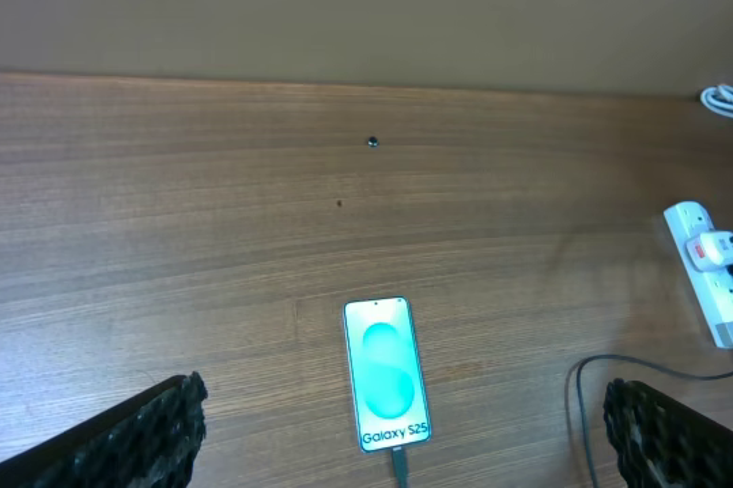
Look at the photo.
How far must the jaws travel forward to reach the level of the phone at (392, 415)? Still 23.9 centimetres.
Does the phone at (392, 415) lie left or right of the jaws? The answer is left.
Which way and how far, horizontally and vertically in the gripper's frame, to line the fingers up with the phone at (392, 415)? You'd move 2.0 centimetres to the left and 26.4 centimetres down.
